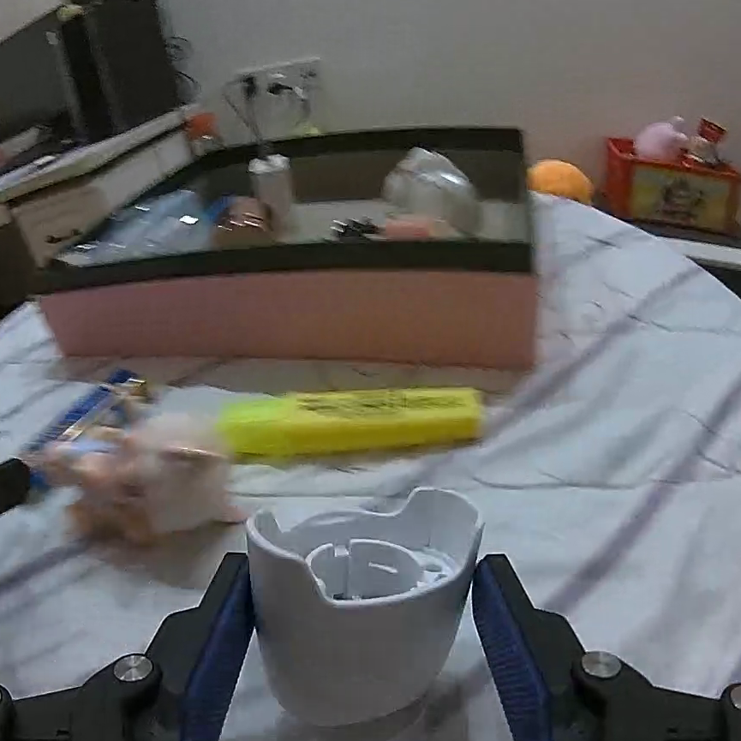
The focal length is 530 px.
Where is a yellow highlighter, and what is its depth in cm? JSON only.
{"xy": [289, 425], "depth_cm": 19.2}
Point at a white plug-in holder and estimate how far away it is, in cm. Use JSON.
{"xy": [341, 657], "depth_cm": 9.3}
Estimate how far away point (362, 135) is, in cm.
36.7
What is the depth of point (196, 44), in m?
1.107
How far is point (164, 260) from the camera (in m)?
0.224
